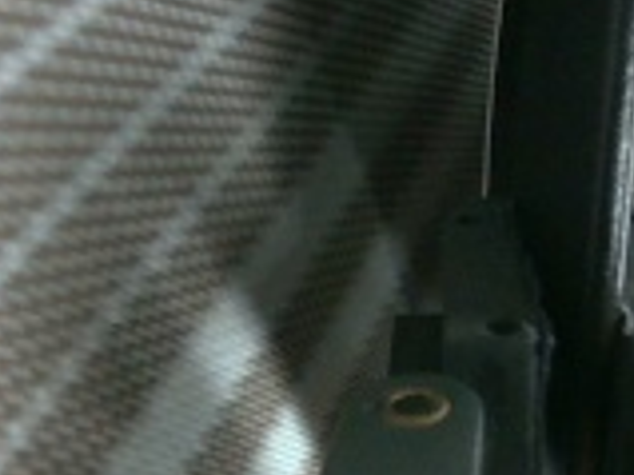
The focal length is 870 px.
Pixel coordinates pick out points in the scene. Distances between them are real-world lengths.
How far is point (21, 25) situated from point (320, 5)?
49 mm

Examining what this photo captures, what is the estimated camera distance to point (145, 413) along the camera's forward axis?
9.8cm

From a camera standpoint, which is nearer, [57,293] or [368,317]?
[57,293]

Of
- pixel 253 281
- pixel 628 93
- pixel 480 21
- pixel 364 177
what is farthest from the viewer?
pixel 480 21

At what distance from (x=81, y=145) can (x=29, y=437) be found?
27 millimetres

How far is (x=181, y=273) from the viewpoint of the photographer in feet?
0.331

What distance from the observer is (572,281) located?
87mm

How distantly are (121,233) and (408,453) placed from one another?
0.133 ft

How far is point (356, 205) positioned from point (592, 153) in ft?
0.177

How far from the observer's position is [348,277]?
0.134 metres

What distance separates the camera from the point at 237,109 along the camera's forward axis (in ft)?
0.350

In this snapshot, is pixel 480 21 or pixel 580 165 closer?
pixel 580 165

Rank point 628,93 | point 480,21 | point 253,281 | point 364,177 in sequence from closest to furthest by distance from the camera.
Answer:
point 628,93, point 253,281, point 364,177, point 480,21

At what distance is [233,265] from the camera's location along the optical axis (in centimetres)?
10.9

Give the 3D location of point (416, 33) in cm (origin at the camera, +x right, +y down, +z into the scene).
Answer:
(1.7, -3.4, 14.4)

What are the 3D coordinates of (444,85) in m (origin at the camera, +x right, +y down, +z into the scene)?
(0.024, -0.028, 0.159)

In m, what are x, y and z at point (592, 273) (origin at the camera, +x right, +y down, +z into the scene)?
(0.028, 0.004, 0.084)

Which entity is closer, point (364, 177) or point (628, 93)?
point (628, 93)

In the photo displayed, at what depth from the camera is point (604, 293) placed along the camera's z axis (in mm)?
84

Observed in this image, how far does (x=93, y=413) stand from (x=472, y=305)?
3.9cm

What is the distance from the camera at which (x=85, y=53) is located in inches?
3.37

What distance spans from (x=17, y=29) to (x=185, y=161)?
0.025 meters

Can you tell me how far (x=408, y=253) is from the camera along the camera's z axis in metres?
0.149
